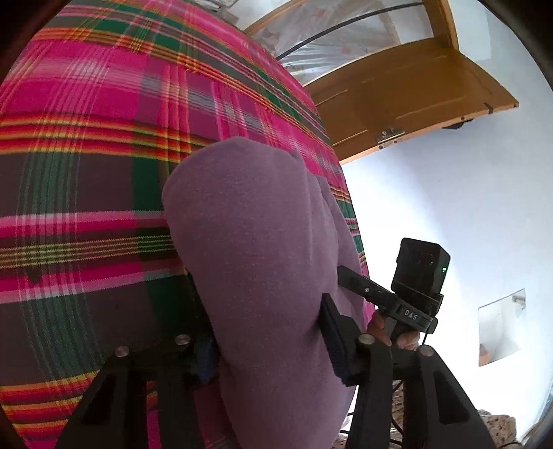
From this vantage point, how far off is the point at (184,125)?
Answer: 13.9 centimeters.
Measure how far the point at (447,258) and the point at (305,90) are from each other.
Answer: 59.5 centimeters.
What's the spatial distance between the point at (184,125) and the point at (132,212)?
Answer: 8.7 centimeters.
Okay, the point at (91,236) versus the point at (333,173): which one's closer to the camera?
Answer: The point at (91,236).
